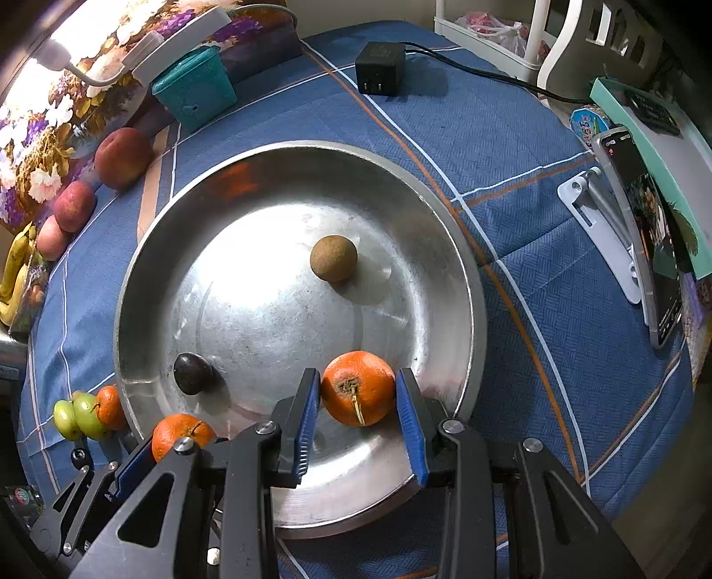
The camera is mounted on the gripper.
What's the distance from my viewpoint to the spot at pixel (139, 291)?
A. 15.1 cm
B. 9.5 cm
A.
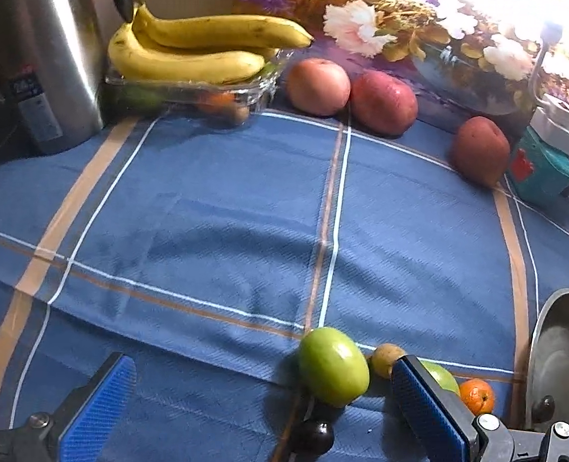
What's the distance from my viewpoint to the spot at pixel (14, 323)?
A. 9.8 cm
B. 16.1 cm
B.
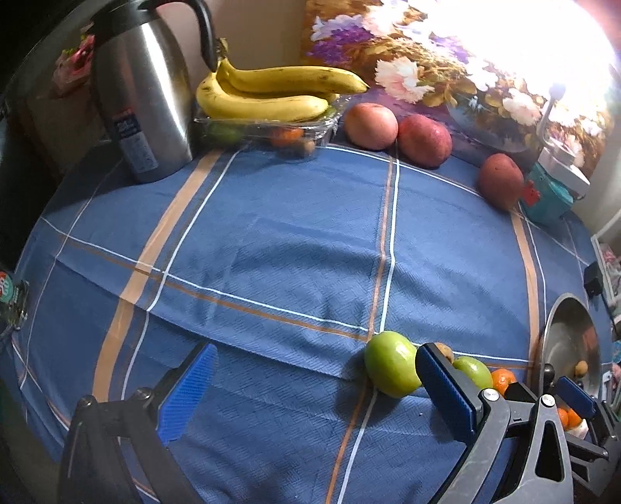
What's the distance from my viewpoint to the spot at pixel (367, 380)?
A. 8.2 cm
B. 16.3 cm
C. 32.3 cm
B.
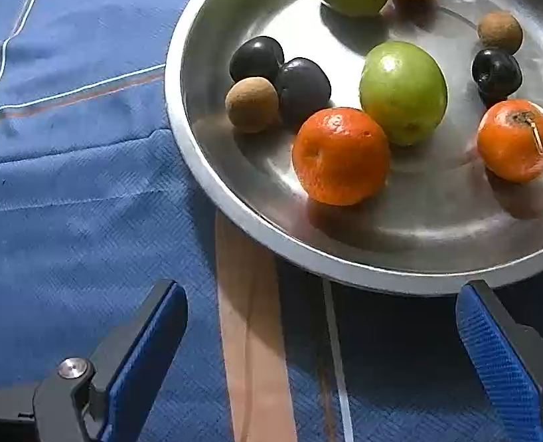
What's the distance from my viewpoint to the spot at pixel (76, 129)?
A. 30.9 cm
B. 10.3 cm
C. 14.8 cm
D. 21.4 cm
D.
